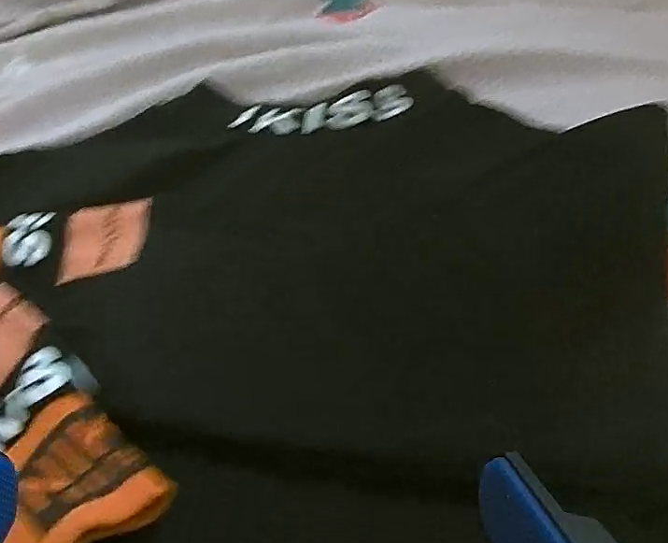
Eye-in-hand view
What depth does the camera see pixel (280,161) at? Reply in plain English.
The depth of pixel (280,161) is 27.9 cm.

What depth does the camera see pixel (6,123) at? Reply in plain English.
The depth of pixel (6,123) is 37.5 cm.

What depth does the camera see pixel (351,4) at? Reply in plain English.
The depth of pixel (351,4) is 39.6 cm.

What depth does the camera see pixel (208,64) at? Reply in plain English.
The depth of pixel (208,64) is 36.6 cm.

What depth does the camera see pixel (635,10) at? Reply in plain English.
The depth of pixel (635,10) is 34.2 cm.

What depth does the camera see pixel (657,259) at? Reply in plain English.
The depth of pixel (657,259) is 19.0 cm.

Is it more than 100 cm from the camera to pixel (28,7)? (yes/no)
no

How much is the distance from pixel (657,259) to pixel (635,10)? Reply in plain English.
The distance of pixel (657,259) from pixel (635,10) is about 25.8 cm.

